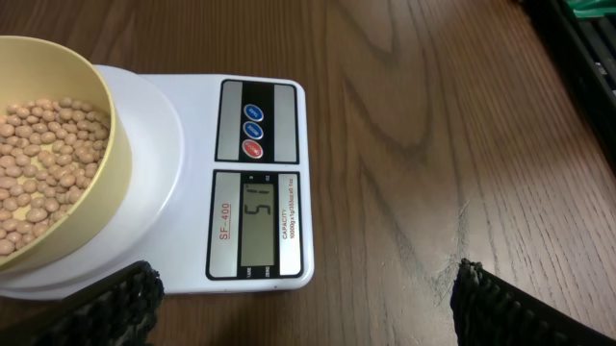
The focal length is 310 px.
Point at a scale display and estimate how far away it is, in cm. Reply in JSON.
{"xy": [257, 220], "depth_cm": 19.3}
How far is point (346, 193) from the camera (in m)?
0.224
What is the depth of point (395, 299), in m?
0.195
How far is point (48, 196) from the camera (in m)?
0.162
